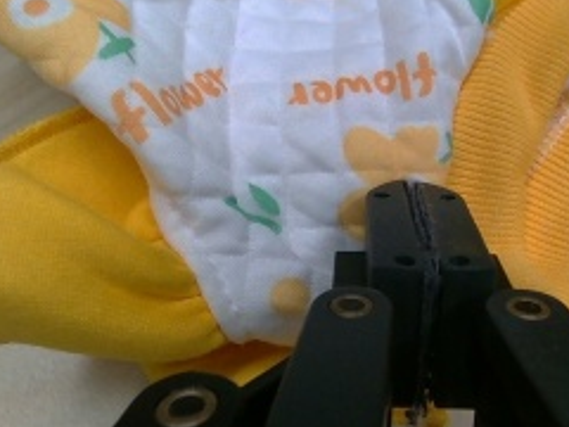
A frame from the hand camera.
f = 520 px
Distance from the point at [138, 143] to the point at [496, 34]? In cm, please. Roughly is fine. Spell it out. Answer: seven centimetres
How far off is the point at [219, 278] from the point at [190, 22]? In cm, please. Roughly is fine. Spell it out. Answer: five centimetres
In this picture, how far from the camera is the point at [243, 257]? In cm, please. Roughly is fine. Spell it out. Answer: ten centimetres
